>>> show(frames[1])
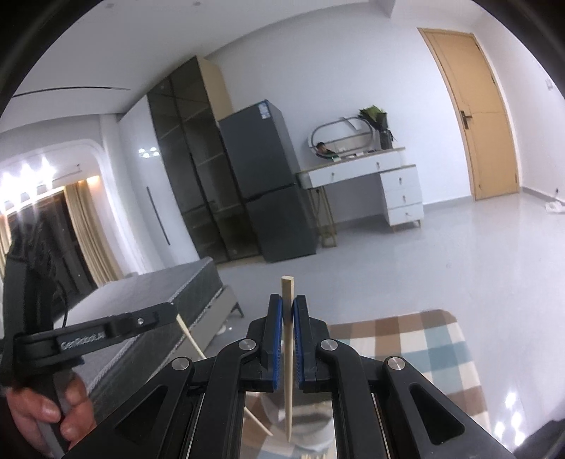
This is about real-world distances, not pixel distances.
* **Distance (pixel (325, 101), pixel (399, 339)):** 2.17 m.
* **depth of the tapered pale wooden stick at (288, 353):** 0.12 m.
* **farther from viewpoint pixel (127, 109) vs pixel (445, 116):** Pixel (127, 109).
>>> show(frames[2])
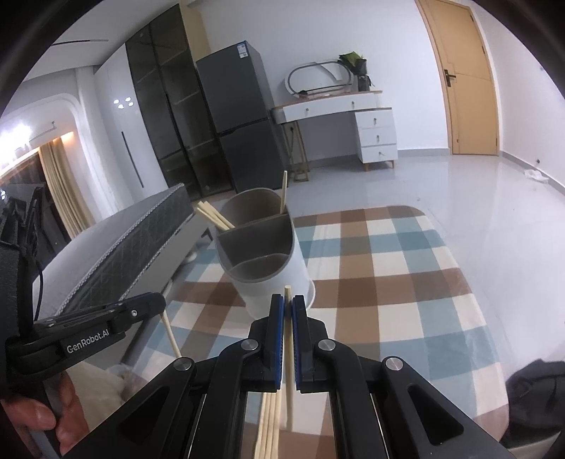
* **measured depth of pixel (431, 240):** 0.38 m.
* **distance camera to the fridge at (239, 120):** 1.56 m.
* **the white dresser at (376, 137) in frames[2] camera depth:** 1.58 m.
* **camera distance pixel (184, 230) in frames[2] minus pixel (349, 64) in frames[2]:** -0.36 m.
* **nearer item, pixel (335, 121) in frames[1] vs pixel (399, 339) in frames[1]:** Pixel (399, 339) in frames[1].
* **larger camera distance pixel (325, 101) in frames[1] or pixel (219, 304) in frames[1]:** Pixel (325, 101) in frames[1].
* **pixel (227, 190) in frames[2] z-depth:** 2.08 m.
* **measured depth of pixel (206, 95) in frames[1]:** 1.61 m.
